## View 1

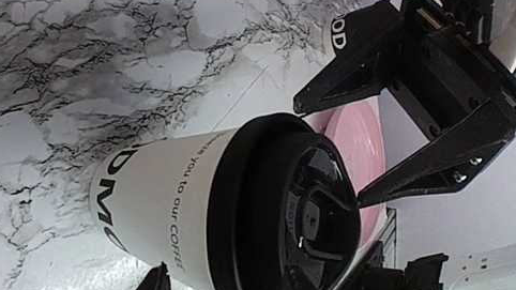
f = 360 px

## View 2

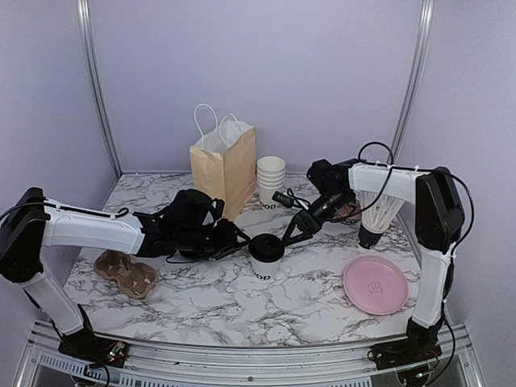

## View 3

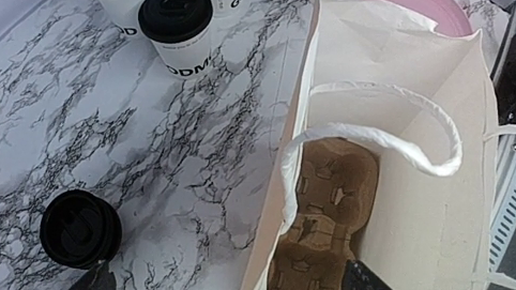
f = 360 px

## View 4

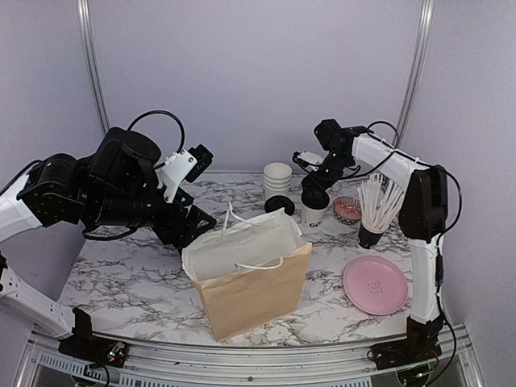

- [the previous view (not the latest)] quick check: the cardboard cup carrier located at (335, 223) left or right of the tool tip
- Right
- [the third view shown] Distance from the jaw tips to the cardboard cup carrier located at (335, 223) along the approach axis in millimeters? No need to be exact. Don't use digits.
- Two hundred twelve millimetres
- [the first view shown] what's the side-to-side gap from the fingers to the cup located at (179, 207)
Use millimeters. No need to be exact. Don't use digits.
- Seventeen millimetres to the left
